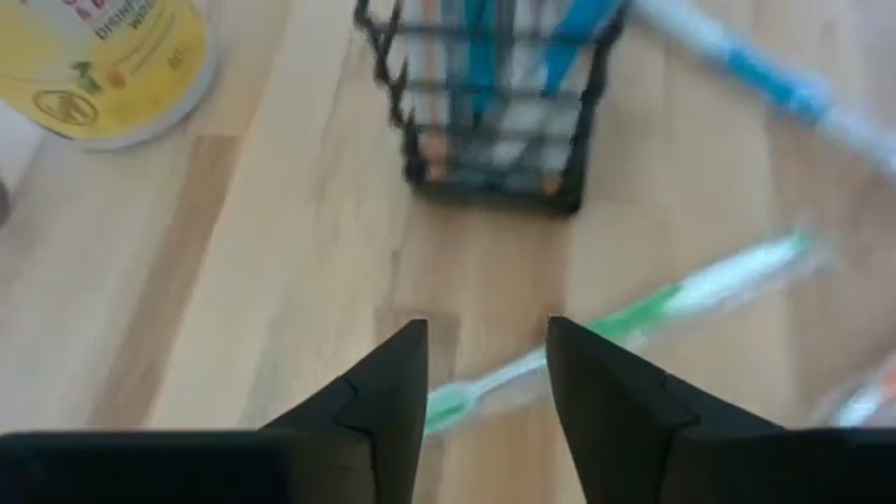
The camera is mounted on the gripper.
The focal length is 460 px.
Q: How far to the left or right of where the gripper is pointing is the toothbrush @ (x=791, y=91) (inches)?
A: 5.8 in right
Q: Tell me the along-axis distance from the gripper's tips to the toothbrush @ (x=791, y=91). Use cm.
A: Approximately 12.5 cm
